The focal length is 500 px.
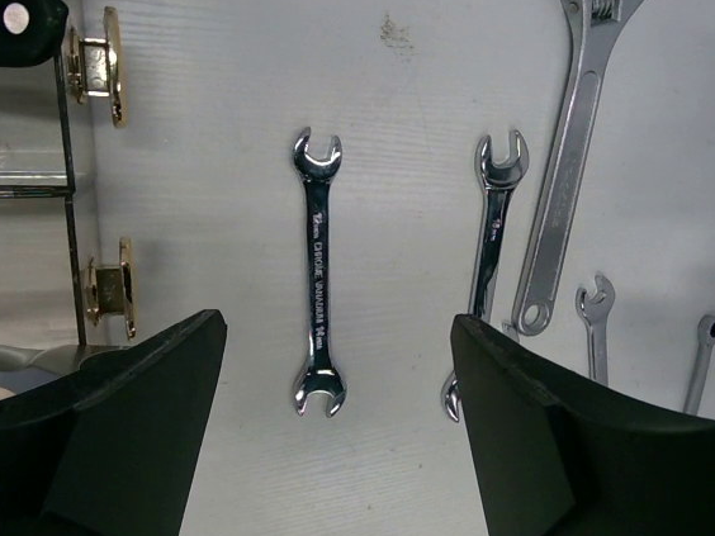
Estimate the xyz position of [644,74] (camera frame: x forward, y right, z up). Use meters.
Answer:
(0.298, 0.174, 0.118)

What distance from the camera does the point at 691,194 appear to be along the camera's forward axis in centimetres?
33.8

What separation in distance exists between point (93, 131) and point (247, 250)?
3.19 inches

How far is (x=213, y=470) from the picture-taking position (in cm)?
25.4

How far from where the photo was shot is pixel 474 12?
24.8 centimetres

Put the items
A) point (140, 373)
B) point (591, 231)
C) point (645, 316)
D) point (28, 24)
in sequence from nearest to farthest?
point (140, 373), point (28, 24), point (591, 231), point (645, 316)

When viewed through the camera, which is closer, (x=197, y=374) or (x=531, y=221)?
(x=197, y=374)

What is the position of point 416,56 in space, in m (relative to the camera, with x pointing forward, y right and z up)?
(0.242, 0.029, 0.104)

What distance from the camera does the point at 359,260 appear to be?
0.843 ft

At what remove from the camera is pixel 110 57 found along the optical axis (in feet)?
0.523

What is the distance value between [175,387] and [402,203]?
0.561 feet

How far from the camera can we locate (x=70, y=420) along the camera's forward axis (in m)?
0.072

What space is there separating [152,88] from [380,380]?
0.608ft

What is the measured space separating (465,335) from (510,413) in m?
0.040

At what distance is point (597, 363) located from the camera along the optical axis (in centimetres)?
34.0

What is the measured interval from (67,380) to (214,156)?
14.6cm

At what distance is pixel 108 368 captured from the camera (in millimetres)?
97

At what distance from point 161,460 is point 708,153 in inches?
15.03

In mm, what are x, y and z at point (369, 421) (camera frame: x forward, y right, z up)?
(283, 7, -87)

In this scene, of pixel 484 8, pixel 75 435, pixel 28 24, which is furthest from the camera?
pixel 484 8

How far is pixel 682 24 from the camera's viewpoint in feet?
0.984

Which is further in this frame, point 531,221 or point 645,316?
point 645,316

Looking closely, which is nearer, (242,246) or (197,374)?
(197,374)
